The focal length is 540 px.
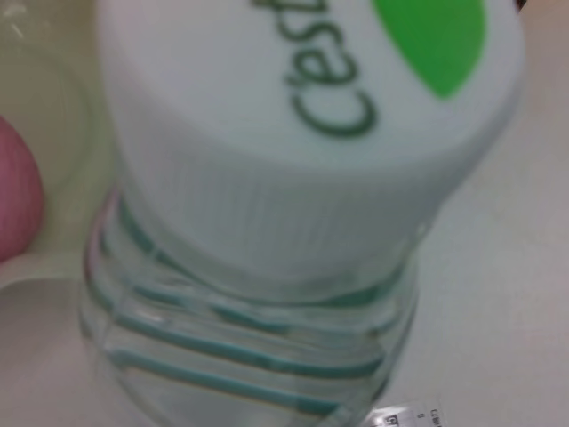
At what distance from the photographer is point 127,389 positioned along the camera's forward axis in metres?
0.20

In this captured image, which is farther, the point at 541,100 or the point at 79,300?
the point at 541,100

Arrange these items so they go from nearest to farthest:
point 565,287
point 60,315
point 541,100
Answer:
point 60,315 → point 565,287 → point 541,100

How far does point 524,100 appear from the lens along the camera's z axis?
28.2 cm

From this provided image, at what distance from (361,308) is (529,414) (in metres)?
0.07

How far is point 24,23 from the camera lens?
0.840 feet

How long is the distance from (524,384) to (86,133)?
0.680 feet

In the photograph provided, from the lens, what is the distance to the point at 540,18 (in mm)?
312

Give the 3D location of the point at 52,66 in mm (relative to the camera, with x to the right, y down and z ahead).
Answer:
(-102, -68, 248)

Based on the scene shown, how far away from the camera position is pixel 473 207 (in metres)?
0.25

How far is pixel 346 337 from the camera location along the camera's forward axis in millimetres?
211

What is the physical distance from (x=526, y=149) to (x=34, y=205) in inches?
8.87

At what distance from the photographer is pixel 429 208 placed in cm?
24.4

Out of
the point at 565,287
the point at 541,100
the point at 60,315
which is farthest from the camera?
the point at 541,100

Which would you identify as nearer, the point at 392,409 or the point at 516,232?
the point at 392,409

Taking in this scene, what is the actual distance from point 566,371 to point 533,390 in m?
0.02

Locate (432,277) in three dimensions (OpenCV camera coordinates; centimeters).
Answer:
(6.5, 2.6, 23.0)

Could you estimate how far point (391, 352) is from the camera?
0.21 m

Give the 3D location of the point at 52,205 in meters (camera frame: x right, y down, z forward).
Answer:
(-0.091, -0.004, 0.220)

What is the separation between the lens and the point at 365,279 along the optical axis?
22.7cm

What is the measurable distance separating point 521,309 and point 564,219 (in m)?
0.05
